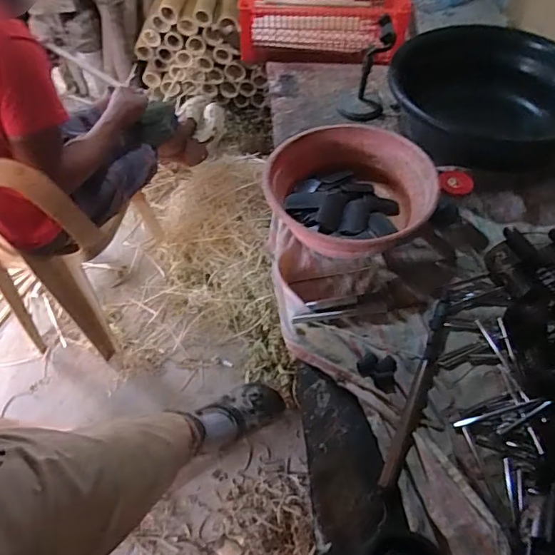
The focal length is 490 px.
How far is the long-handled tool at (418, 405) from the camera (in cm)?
76.8
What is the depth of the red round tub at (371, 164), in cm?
94.1
